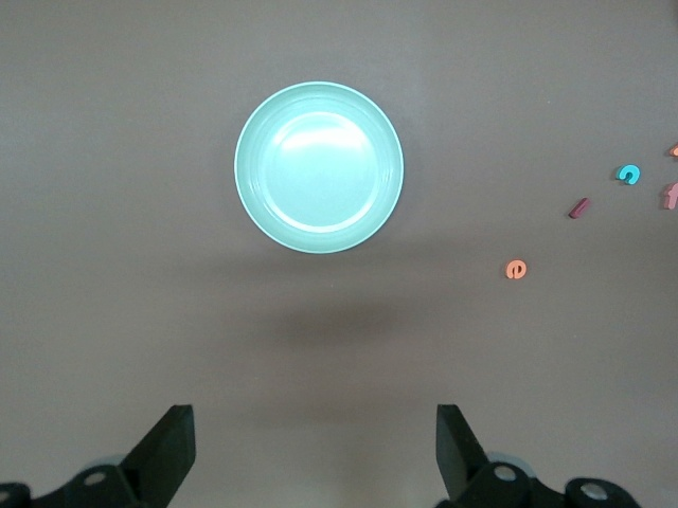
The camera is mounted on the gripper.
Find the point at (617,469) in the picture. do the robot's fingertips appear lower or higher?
higher
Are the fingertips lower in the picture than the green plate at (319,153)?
yes
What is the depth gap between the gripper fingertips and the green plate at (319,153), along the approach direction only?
about 34.6 centimeters
